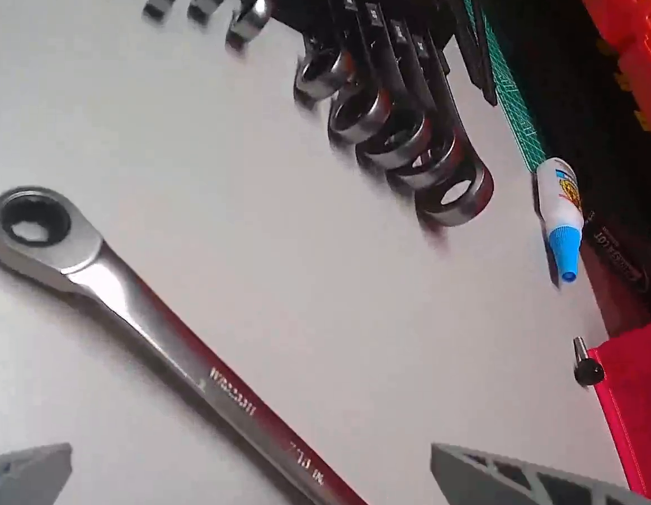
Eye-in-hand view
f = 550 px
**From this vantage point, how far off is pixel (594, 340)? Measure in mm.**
about 348 millimeters

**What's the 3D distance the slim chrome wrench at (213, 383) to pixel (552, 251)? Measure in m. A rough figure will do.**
about 0.28 meters

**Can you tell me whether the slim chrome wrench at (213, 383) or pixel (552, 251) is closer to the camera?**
the slim chrome wrench at (213, 383)

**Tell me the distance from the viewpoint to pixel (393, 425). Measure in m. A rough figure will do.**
about 0.19 meters

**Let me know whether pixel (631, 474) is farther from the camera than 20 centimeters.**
yes

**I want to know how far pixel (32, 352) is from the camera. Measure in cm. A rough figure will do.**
about 12 centimeters

